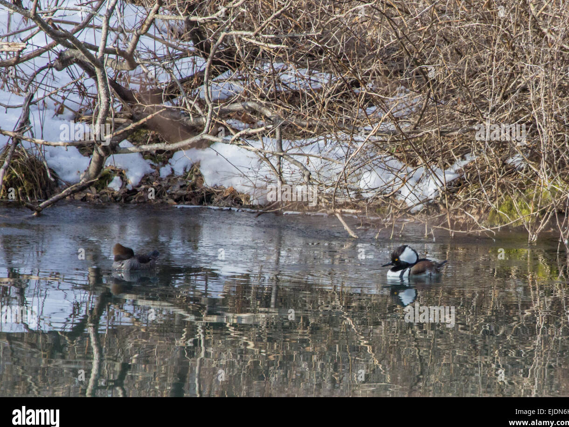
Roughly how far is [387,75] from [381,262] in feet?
9.76

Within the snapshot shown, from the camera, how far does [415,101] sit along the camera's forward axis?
25.0ft

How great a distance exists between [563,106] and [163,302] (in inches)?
179

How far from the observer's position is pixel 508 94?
702 cm

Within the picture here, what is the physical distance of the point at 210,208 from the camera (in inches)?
378

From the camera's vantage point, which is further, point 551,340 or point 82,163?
point 82,163

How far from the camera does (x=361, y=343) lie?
4030 mm

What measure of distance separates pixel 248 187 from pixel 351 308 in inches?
208

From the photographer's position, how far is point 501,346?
4037mm

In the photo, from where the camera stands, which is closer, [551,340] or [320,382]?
[320,382]

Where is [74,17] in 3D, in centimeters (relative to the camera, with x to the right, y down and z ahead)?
(-449, -420, 1282)

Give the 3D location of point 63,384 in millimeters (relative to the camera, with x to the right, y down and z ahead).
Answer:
(-1203, 931, 3254)

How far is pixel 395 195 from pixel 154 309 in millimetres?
4041

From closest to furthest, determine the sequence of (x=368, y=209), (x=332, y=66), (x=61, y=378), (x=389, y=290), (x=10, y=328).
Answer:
(x=61, y=378)
(x=10, y=328)
(x=389, y=290)
(x=332, y=66)
(x=368, y=209)

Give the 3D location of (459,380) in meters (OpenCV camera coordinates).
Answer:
(1.02, 0.97, 3.46)

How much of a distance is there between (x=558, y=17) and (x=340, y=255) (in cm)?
340

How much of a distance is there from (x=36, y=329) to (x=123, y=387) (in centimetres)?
119

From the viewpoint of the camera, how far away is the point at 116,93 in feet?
29.4

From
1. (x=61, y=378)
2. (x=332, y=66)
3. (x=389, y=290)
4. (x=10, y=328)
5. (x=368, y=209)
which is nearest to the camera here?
(x=61, y=378)

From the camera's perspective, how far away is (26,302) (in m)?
4.68

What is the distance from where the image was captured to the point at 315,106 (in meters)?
7.67

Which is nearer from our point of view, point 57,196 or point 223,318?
point 223,318

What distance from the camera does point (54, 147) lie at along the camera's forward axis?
34.4 ft
